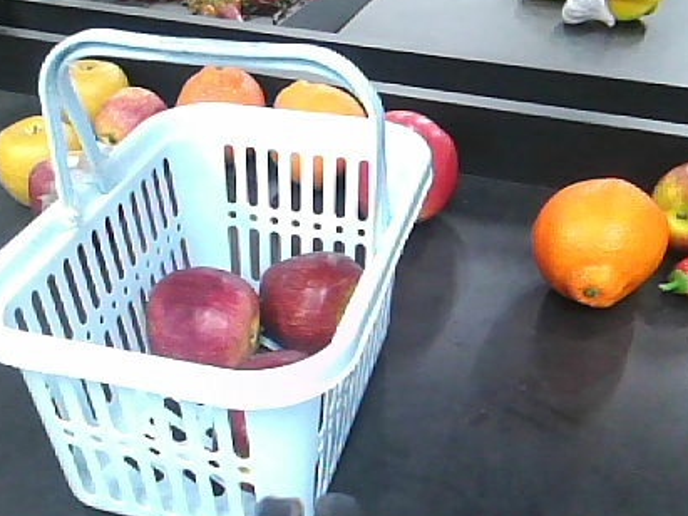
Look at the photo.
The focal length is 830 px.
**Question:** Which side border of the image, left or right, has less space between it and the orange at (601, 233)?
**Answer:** Right.

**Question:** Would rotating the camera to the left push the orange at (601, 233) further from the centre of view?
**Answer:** Yes.

